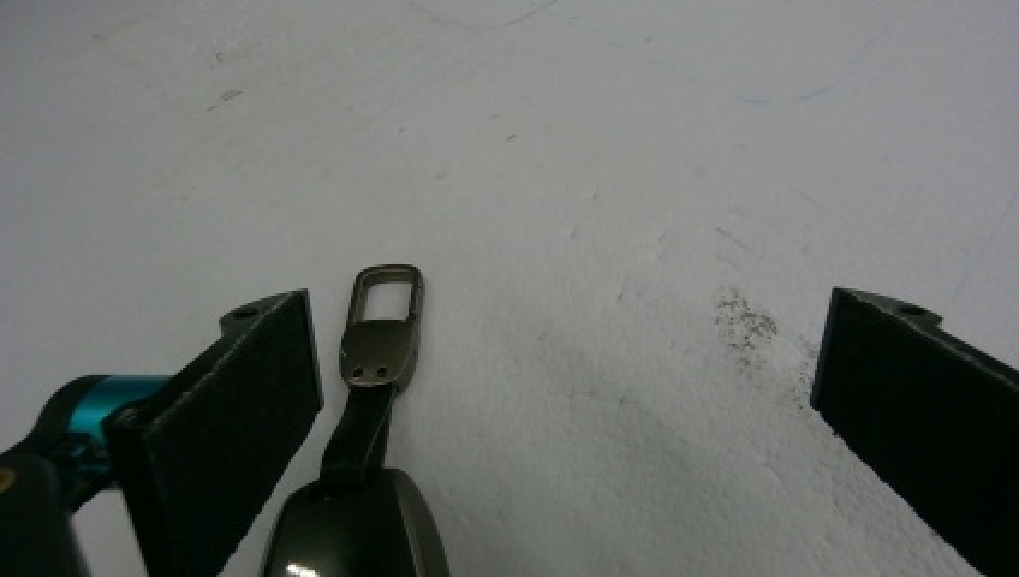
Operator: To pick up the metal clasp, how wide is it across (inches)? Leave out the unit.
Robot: 0.8
